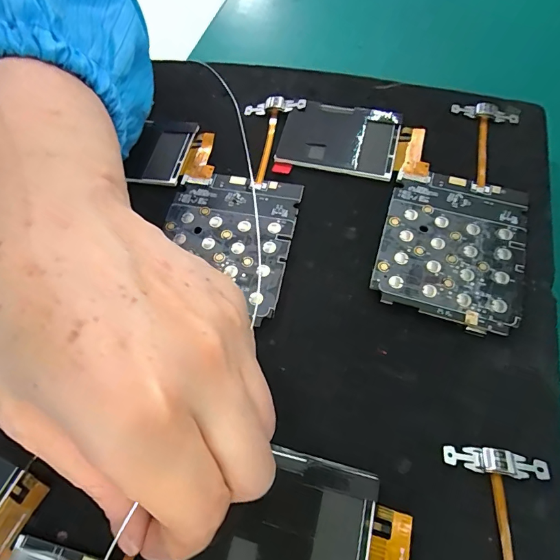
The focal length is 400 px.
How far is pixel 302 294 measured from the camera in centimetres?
17.8

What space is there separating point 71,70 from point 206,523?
15.7 cm

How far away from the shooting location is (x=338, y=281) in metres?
0.180

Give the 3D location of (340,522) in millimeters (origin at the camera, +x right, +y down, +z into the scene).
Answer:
(20, 82, 135)

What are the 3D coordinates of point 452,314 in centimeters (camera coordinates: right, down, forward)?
(7.2, 1.4, 16.7)

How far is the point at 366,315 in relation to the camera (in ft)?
0.569

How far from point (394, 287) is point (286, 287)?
0.047 metres

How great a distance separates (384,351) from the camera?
0.546 feet

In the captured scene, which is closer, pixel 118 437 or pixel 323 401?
pixel 118 437

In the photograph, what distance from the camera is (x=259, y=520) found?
0.137 m

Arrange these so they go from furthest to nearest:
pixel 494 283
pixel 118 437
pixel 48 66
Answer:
pixel 494 283 > pixel 48 66 > pixel 118 437

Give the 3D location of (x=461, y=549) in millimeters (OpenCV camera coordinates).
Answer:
(60, 89, 133)

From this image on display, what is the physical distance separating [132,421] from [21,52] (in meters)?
0.129

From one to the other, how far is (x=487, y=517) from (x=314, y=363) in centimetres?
7.9

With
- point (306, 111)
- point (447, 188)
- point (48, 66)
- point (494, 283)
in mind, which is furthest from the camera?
point (306, 111)

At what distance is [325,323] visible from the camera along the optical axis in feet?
0.567

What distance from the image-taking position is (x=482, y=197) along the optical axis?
193mm

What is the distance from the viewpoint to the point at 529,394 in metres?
0.156

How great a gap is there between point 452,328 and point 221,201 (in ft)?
0.398

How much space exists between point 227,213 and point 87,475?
122 mm

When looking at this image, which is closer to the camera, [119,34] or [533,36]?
[119,34]

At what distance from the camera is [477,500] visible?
139 millimetres

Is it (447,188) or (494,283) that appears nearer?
(494,283)
